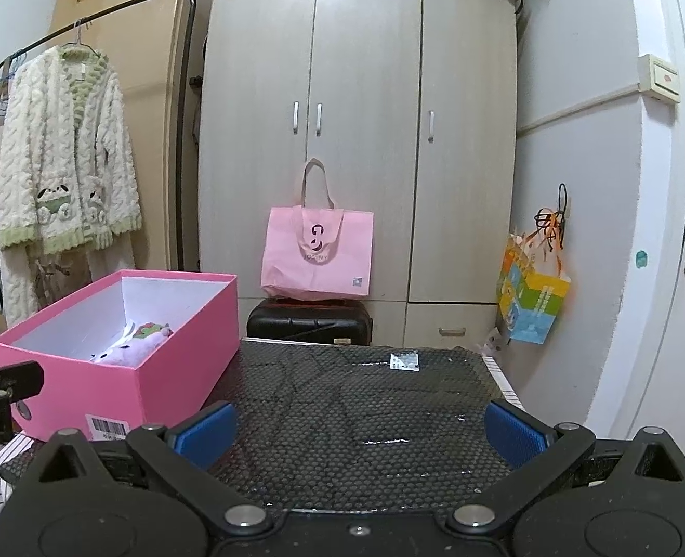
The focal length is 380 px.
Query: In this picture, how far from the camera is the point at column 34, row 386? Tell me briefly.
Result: 6.0 in, roughly.
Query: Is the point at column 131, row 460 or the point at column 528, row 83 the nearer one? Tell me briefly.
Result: The point at column 131, row 460, I think.
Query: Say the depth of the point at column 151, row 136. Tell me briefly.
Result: It's about 46.5 in away.
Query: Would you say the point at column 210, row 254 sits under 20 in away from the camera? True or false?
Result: False.
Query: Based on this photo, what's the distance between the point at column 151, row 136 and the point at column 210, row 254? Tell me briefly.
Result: Estimated: 19.3 in.
